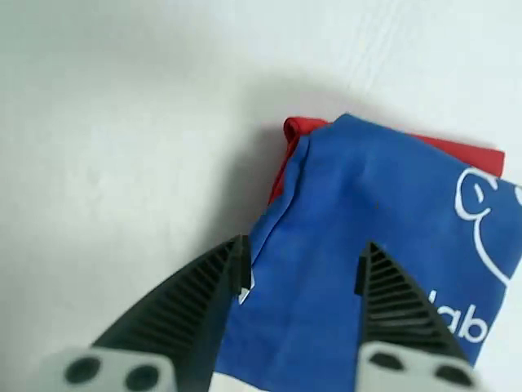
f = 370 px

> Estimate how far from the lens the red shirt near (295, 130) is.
Roughly 18.5 cm.
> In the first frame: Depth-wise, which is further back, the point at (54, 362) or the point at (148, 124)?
That's the point at (148, 124).
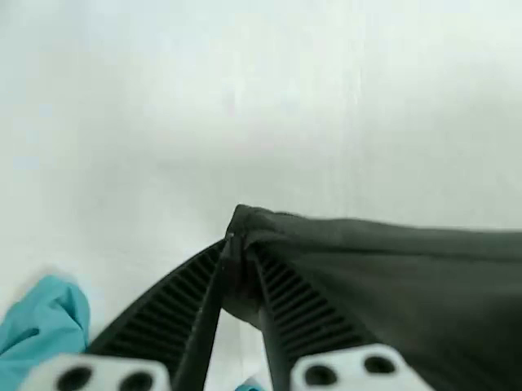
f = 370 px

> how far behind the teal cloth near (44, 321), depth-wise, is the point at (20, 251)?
Looks like 6.0 cm.
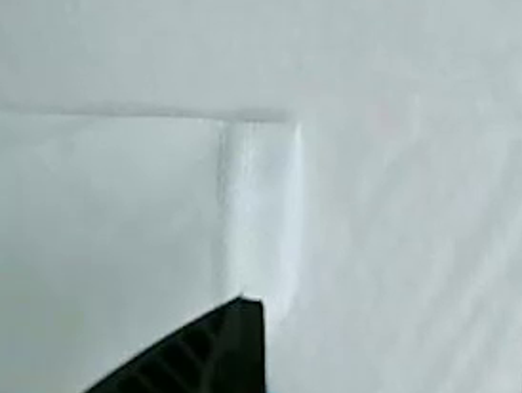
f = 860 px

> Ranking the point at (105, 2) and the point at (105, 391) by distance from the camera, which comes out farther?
The point at (105, 2).
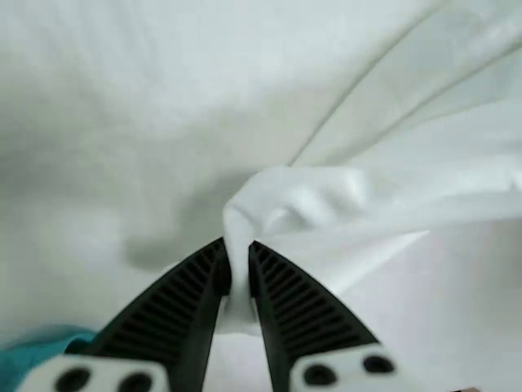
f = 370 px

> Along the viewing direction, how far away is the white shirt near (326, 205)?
Depth: 13.6 cm.
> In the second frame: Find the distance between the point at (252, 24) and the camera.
The camera is 34.4 cm from the point at (252, 24).
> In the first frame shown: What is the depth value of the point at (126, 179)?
Estimated at 21.5 cm.
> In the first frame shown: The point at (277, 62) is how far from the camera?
The depth is 20.7 cm.
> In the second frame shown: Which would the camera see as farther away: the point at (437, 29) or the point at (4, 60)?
The point at (4, 60) is the farther one.
